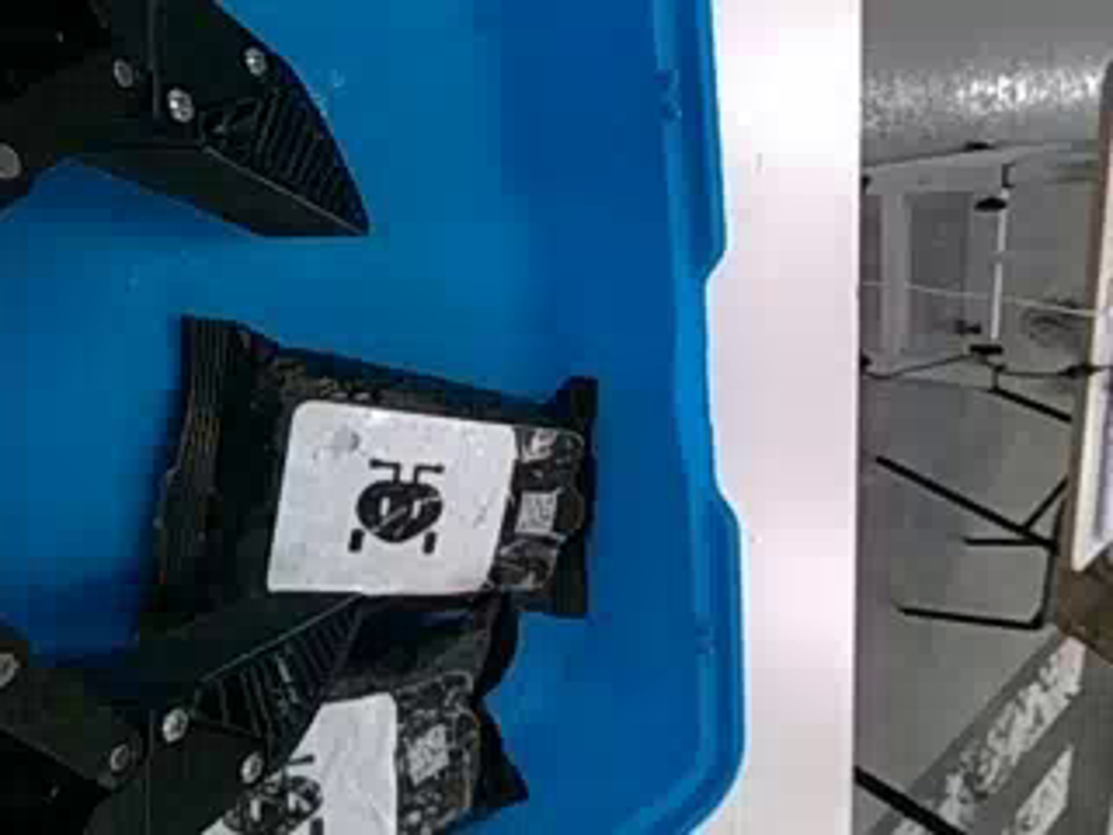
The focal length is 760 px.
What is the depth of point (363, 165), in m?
0.224
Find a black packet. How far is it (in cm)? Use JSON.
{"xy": [384, 481], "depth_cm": 20.8}
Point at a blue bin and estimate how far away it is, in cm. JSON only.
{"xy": [519, 113], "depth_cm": 24.5}
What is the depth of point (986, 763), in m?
2.921
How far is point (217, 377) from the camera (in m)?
0.197
